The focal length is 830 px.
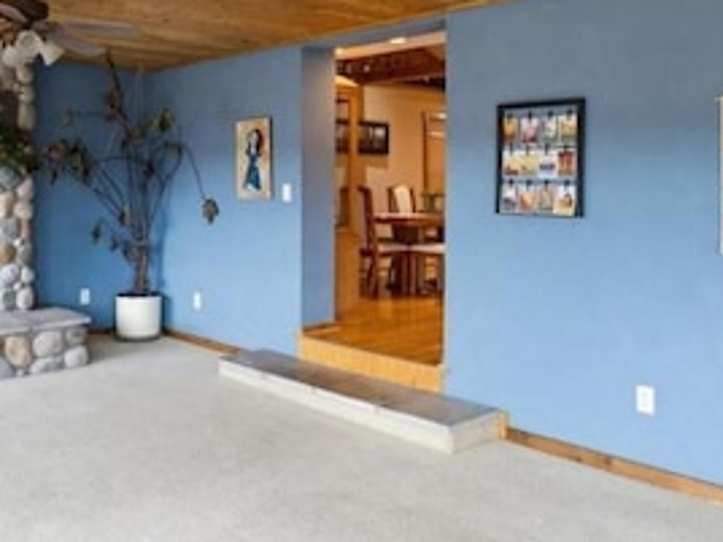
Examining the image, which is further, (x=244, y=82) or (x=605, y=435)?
(x=244, y=82)

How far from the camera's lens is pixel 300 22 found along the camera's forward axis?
5.21m

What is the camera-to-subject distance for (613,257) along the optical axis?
4.17 metres

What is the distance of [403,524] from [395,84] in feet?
20.6

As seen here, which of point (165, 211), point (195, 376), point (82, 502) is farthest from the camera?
point (165, 211)

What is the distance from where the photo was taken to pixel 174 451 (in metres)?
4.25

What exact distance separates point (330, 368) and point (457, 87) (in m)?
2.06

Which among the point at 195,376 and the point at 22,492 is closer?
the point at 22,492

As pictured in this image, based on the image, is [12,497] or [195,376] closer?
[12,497]

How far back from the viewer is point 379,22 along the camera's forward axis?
17.1 feet

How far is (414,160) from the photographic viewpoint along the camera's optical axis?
9.56 meters

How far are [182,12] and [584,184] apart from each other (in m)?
2.50

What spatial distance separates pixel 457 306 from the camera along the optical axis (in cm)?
485

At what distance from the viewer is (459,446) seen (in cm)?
443

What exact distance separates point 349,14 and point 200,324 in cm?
307

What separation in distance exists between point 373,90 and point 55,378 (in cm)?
486

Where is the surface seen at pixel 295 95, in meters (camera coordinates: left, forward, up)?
(0.50, 5.95, 1.29)

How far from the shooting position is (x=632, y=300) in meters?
4.13

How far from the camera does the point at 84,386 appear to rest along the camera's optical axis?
544 cm

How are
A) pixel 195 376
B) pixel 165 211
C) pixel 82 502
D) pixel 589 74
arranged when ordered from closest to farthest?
pixel 82 502 → pixel 589 74 → pixel 195 376 → pixel 165 211

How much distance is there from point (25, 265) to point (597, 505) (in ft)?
14.9

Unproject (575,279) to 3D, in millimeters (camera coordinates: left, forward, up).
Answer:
(-1057, 4326, -22)

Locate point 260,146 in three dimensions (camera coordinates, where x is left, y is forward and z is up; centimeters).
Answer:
(78, 621, 95)
